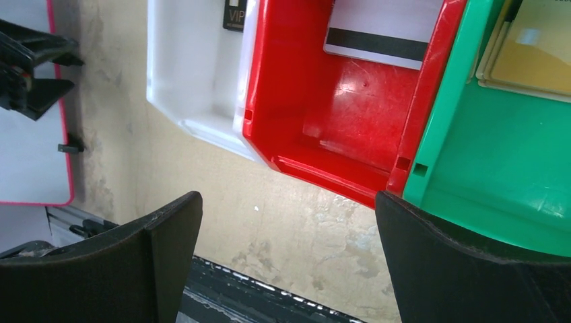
Compare the spot at [549, 193] with the spot at [314, 260]: which one is closer to the camera?
The spot at [549, 193] is nearer.
Between the spot at [224, 58] and the spot at [128, 233], which is further from where the shot was taken?
The spot at [224, 58] is more distant.
How much larger is the depth of the spot at [146, 146] than that of the spot at [195, 210]? Report lengths in inches. No need to be exact.
That's about 11 in.
Estimate depth: the spot at [289, 203]. Report lengths in inches. No need to be exact.
It's roughly 12 in from the lens.
Determine the distance from the spot at [128, 233] to the spot at [146, 146]. Report lengths in inches. No need to be exact.
Best guess: 15 in.
